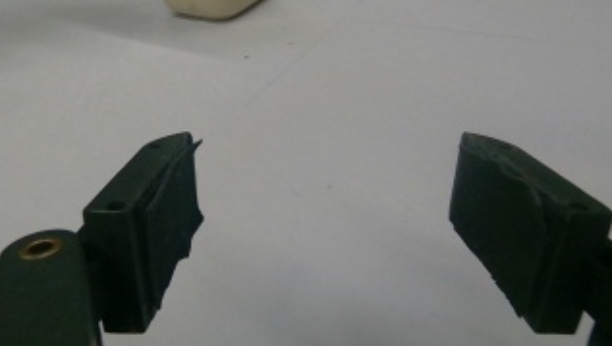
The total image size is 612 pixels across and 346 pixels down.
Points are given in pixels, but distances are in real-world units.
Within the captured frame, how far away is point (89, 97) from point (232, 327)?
7.86 inches

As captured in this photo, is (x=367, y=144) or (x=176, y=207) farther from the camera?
(x=367, y=144)

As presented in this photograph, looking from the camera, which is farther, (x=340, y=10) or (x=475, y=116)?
(x=340, y=10)

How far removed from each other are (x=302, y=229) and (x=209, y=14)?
0.23 m

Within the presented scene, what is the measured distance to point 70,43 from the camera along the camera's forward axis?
340 millimetres

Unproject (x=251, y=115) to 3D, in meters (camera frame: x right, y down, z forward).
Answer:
(-0.031, -0.033, 0.238)

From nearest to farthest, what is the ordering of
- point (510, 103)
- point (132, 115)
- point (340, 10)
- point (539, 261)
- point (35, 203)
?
point (539, 261) → point (35, 203) → point (510, 103) → point (132, 115) → point (340, 10)

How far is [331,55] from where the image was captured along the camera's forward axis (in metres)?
0.28

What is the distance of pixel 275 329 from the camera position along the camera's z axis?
0.474 ft

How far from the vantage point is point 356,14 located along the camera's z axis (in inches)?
12.82

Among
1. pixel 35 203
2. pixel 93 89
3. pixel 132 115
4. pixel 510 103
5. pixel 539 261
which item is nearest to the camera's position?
pixel 539 261

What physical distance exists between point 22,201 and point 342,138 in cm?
16.2

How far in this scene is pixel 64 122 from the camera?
0.25 meters

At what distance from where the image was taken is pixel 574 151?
0.636 ft

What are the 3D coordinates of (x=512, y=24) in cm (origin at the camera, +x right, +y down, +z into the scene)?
(14.3, -10.3, 28.9)

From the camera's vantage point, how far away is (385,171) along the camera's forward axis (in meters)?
0.20

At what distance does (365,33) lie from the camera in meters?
0.30

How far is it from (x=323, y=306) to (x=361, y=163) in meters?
0.07

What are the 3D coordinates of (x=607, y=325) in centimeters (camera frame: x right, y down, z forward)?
(4.6, 2.3, 6.7)

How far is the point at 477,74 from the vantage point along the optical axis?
0.25 meters

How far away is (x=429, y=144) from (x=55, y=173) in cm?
19.3

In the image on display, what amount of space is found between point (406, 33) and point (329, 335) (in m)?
0.22

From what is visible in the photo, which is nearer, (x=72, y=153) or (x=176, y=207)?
(x=176, y=207)
